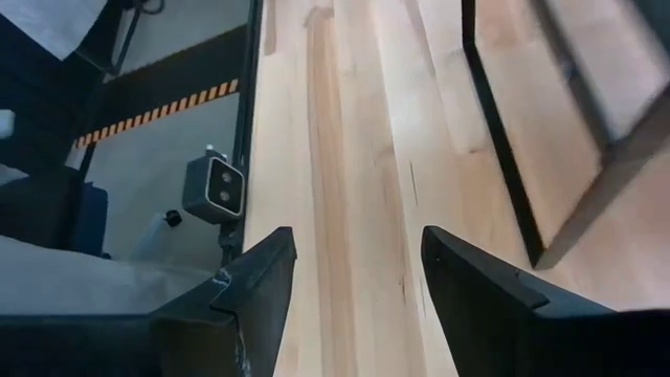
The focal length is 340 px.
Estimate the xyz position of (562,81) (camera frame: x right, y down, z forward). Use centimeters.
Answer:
(17.4, -8.0, 25.5)

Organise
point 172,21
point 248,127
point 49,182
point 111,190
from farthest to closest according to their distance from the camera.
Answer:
point 172,21
point 111,190
point 49,182
point 248,127

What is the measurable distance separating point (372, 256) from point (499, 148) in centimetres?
12.3

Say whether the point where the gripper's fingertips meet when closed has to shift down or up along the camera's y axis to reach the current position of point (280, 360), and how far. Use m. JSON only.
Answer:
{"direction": "down", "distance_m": 0.106}

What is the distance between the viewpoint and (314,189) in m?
0.294

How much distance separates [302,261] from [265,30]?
295mm

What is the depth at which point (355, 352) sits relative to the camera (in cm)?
22.8

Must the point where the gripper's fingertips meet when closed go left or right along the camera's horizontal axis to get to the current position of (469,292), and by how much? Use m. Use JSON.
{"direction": "right", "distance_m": 0.021}

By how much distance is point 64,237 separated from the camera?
0.926 meters

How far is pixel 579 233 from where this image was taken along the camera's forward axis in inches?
5.57

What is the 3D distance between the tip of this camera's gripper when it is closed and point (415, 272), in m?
0.141

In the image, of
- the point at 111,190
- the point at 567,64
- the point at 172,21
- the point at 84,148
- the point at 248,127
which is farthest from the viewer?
the point at 172,21

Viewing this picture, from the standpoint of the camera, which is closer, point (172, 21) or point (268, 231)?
point (268, 231)

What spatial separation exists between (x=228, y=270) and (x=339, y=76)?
29.7 centimetres

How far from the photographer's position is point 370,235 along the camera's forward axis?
259mm

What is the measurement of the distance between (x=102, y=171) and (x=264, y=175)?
1.809m

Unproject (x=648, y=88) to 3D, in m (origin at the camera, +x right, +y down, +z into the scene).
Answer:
(0.216, -0.067, 0.231)

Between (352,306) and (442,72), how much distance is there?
0.210m

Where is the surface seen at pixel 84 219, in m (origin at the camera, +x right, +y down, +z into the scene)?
(-0.725, 0.095, 0.987)

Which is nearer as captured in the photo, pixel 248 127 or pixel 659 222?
pixel 659 222

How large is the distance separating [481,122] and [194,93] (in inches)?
68.14

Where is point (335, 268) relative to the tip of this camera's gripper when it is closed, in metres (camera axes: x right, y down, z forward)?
(-0.008, 0.043, 0.148)

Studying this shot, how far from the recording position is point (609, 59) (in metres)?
0.249

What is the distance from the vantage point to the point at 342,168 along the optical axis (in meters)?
0.293

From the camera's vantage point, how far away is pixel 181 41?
79.05 inches

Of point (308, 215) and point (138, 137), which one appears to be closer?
point (308, 215)

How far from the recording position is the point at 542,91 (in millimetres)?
258
